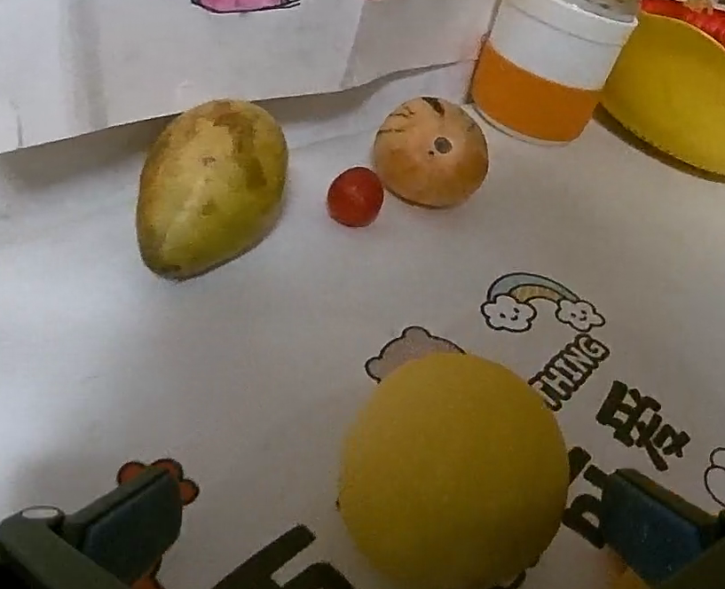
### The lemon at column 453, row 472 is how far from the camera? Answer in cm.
Roughly 13.9 cm from the viewpoint.

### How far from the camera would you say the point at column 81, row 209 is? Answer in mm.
The point at column 81, row 209 sits about 237 mm away.

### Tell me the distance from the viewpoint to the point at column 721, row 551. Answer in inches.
It's 3.1 in away.

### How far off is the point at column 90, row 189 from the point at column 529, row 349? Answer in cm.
18.1 cm or so.

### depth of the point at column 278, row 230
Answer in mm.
Approximately 266 mm.

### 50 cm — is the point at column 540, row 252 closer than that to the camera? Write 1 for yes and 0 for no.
1

